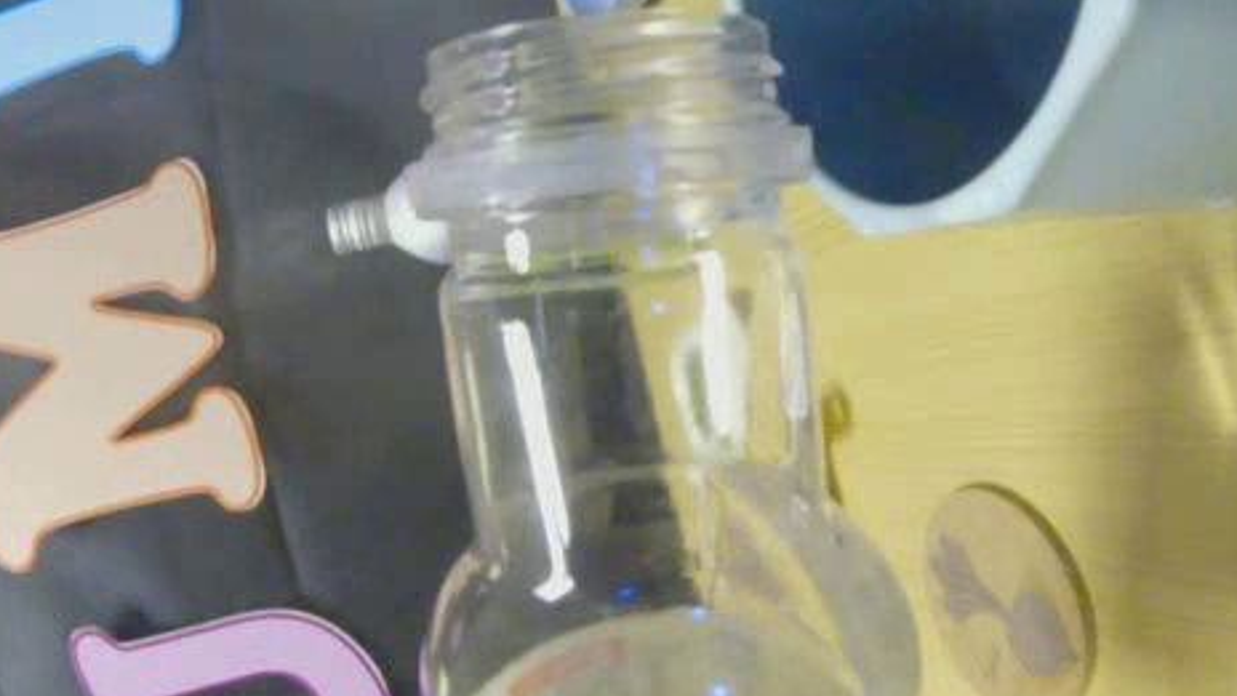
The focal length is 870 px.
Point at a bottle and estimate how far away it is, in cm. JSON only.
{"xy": [675, 633], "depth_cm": 9.1}
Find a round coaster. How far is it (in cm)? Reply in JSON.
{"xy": [1006, 593], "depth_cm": 30.7}
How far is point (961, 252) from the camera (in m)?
0.281
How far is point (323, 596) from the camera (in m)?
0.718
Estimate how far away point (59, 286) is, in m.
0.602
